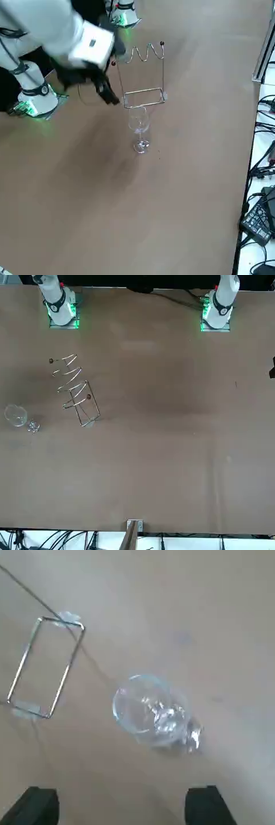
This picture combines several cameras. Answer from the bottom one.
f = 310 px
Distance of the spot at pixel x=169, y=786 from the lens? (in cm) 47.4
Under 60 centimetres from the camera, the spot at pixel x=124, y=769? yes
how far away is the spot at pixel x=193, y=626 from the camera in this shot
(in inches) 21.0
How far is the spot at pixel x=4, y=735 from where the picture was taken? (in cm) 61.1
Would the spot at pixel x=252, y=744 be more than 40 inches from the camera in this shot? no
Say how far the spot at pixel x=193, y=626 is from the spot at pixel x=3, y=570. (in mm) 498
